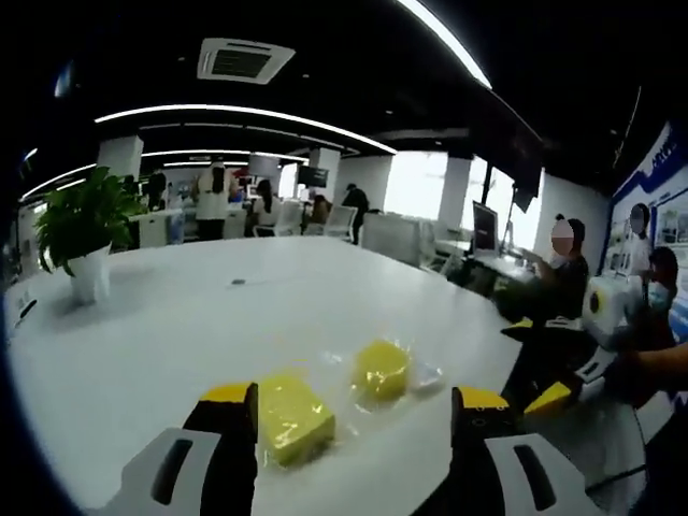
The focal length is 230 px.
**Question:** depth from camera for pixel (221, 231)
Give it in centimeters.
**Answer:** 235.9 centimeters

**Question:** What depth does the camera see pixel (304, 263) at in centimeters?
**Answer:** 77.5 centimeters

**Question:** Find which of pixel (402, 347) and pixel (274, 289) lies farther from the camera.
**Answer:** pixel (274, 289)

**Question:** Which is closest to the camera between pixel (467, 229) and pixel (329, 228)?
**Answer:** pixel (329, 228)

